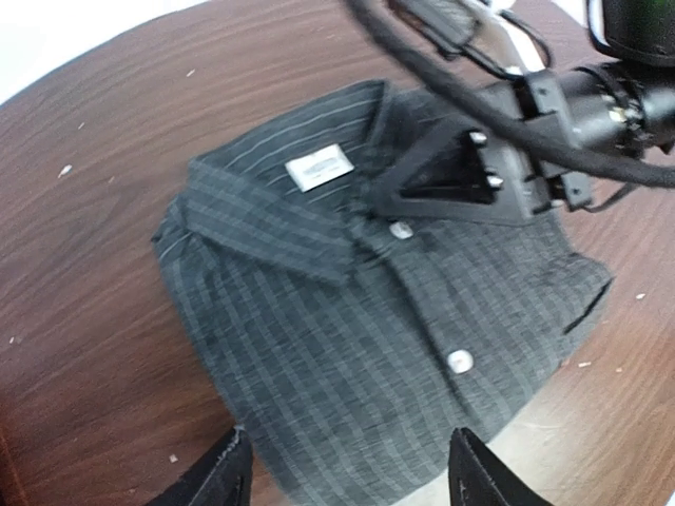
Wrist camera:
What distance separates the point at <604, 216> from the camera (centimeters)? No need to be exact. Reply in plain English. I'd estimate 26 centimeters.
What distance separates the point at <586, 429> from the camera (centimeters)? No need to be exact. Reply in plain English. That's 20 centimeters.
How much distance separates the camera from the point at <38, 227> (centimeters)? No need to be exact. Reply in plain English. Roughly 21 centimeters.
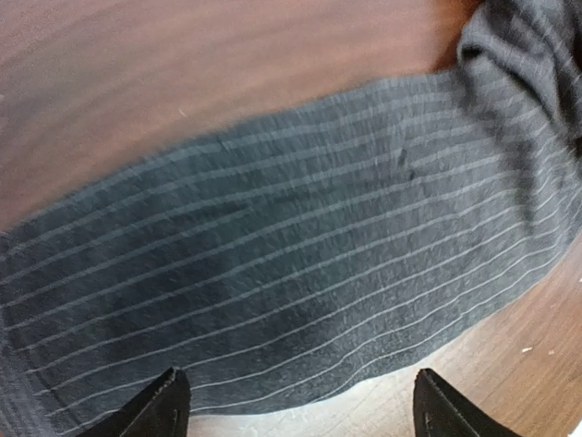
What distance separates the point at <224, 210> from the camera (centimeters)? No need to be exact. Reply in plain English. I'd estimate 13 centimeters.
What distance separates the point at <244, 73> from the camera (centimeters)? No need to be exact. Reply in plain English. That's 14 centimeters.
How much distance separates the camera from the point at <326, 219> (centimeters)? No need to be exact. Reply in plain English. Roughly 14 centimeters.
